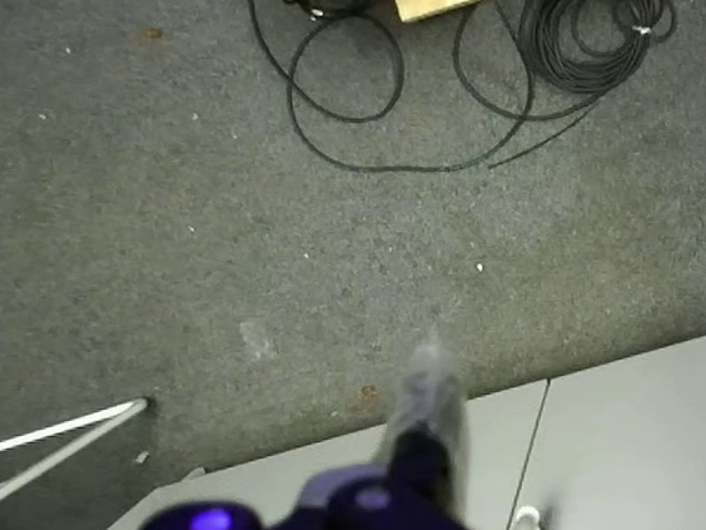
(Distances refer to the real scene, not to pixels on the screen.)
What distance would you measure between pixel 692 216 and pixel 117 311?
0.888 meters

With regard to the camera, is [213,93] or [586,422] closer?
[586,422]

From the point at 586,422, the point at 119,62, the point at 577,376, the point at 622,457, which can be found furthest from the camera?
the point at 119,62

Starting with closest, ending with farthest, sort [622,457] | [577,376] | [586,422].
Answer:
[622,457]
[586,422]
[577,376]

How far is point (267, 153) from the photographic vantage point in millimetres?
1400

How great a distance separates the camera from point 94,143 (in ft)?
4.872

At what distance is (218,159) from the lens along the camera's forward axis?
142.6 cm

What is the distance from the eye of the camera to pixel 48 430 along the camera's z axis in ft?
5.026

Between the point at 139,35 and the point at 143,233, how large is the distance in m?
0.288

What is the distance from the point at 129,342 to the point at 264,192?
1.092ft

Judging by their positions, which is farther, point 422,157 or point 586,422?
point 422,157

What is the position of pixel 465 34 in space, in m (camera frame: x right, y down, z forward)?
(0.156, -0.317, 1.284)

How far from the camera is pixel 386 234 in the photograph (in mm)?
1357

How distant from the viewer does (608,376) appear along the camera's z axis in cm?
116.4

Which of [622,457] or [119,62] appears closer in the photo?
[622,457]

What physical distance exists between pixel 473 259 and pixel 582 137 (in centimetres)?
23.2

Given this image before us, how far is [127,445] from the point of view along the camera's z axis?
1540 mm

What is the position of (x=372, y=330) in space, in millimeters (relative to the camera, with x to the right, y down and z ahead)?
(31, 98, 1383)

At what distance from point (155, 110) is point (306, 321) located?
1.242ft

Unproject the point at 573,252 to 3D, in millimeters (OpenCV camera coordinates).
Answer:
(311, -19, 1271)

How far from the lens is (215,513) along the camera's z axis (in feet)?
0.365

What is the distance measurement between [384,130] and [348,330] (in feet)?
0.980

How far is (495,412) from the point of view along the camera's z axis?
1235 millimetres
